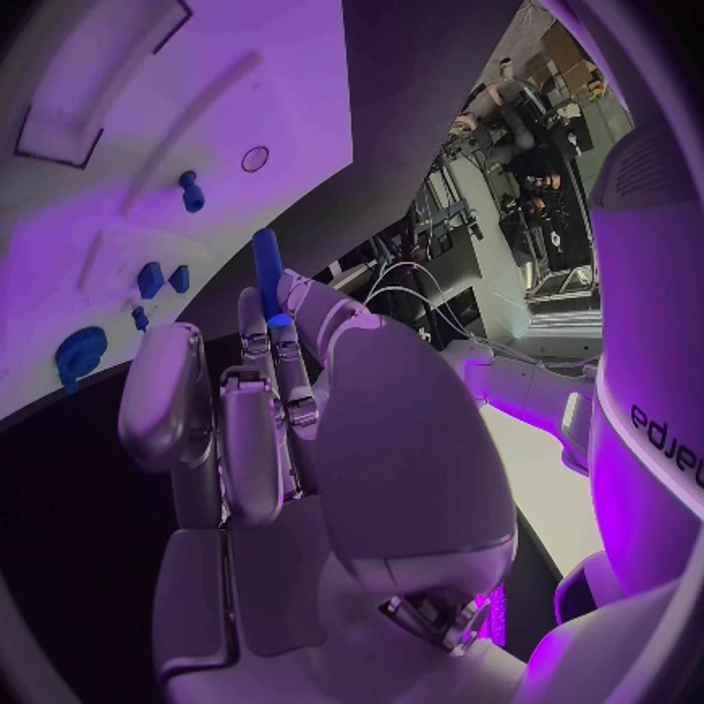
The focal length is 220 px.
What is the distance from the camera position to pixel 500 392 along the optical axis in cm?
36.2

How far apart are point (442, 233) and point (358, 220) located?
1158mm

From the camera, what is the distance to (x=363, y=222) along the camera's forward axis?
0.454 meters

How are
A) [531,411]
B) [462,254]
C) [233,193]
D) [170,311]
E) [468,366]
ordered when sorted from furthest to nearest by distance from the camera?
[462,254] → [468,366] → [531,411] → [170,311] → [233,193]

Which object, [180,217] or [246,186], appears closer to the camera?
[180,217]

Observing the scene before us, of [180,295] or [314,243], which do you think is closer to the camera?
[180,295]

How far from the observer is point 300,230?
30.9cm

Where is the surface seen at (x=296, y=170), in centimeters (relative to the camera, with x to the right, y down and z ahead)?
(-5.0, -13.9, 17.6)

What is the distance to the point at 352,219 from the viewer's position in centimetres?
39.6

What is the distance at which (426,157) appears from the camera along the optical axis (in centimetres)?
30.0

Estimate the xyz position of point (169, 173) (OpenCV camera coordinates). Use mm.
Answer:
(-107, -87, 85)

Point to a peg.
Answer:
(266, 267)

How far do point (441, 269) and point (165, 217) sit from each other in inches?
59.02

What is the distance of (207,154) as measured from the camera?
9.6 cm

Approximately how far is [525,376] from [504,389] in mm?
45

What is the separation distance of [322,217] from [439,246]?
1.272 metres

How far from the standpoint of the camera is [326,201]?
27.5cm

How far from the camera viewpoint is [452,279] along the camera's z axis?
1.364 metres
